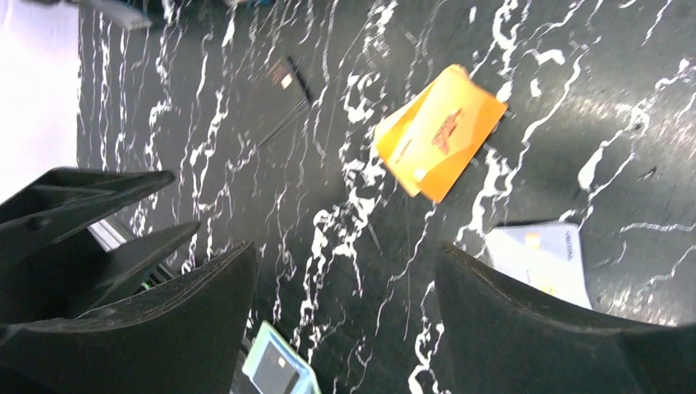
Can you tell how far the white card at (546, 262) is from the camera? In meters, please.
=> about 0.239 m
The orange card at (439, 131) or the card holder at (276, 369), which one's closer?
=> the orange card
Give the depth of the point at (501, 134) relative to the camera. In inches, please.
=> about 10.0 in
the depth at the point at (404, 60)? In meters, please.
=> about 0.285 m
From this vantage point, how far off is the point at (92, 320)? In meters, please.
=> about 0.065 m
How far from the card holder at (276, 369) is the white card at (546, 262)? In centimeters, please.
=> about 32.3 cm
